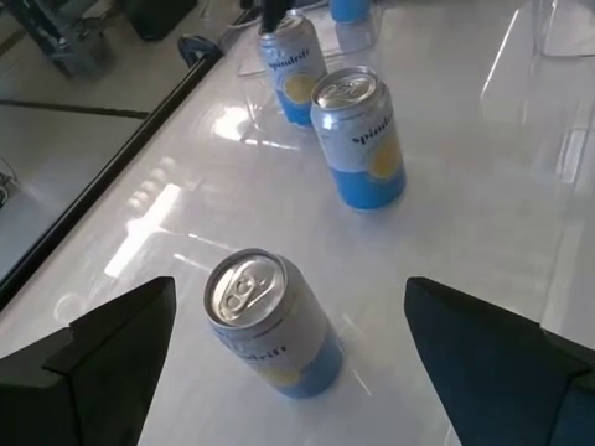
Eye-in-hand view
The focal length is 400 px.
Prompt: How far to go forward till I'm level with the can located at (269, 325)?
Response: about 95 millimeters

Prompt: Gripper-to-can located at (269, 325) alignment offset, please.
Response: 5 millimeters to the left and 73 millimeters down

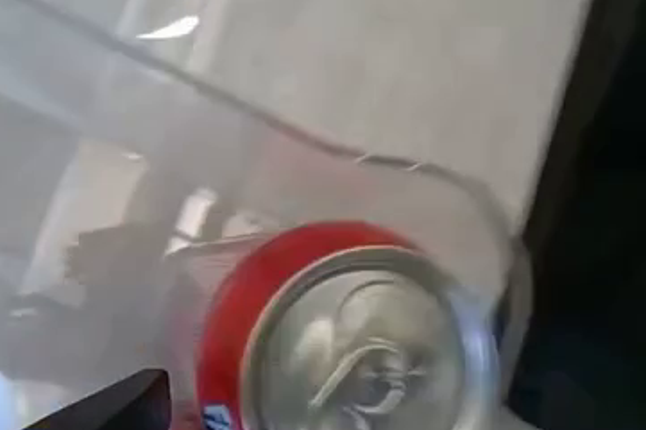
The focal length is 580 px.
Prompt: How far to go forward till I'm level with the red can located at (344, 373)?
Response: about 14 millimeters

